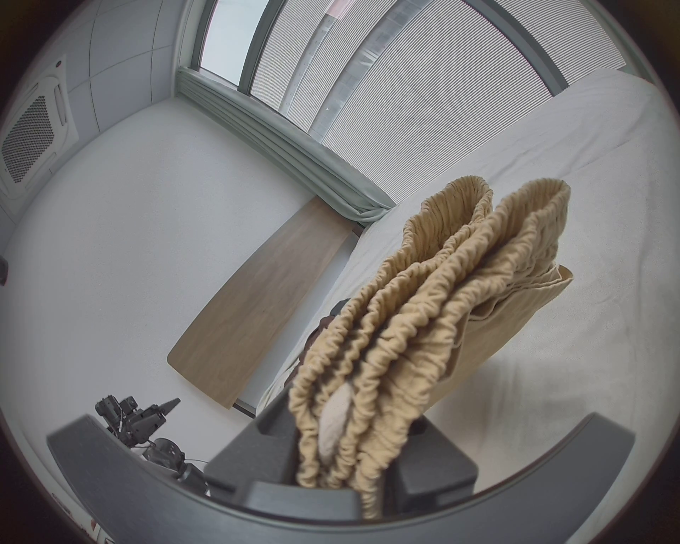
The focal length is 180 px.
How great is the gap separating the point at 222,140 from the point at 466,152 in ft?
5.891

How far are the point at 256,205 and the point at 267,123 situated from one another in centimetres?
63.2

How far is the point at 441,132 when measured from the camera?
82.6 centimetres

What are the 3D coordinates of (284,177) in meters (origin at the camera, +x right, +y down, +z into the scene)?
(-0.437, -0.746, 1.325)

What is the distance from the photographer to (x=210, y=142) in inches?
43.59

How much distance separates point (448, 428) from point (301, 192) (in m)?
1.499

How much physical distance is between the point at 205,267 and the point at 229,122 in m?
1.249

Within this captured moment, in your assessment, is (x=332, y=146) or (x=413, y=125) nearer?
(x=413, y=125)

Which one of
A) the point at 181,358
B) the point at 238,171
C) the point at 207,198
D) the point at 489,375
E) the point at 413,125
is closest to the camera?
the point at 489,375

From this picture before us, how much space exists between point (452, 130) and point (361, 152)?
604 mm

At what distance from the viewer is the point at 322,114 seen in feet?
3.373

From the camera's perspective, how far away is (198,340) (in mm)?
729

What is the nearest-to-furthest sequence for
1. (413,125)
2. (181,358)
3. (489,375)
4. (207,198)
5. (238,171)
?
(489,375) < (181,358) < (413,125) < (207,198) < (238,171)

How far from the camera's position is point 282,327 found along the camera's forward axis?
93.7 cm

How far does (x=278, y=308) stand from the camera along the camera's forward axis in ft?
3.152

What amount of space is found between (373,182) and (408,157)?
304mm

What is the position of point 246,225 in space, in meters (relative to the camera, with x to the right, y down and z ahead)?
(-0.584, -0.297, 1.060)

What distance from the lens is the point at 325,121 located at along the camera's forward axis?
105.8 cm

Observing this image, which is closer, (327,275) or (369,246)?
(369,246)

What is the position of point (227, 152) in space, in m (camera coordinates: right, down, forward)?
(-0.881, -0.950, 1.155)

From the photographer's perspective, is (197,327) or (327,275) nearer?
(197,327)

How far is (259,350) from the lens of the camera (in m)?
0.840

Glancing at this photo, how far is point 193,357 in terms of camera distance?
690 millimetres
